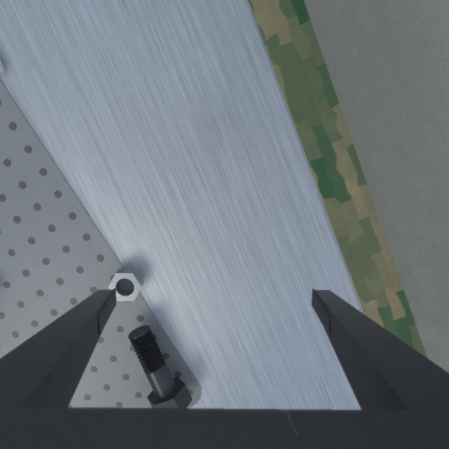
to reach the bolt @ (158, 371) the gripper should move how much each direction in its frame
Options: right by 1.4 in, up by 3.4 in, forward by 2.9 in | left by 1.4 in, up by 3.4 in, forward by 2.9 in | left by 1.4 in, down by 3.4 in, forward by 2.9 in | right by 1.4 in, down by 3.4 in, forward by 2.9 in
left by 1.4 in, down by 3.4 in, forward by 2.9 in
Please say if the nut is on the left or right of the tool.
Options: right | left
left
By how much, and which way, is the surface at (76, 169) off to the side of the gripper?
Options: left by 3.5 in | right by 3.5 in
left by 3.5 in
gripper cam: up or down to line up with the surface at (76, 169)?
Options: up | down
up
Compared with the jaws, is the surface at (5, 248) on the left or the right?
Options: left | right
left
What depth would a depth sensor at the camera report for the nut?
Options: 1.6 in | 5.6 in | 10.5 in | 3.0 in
10.5 in
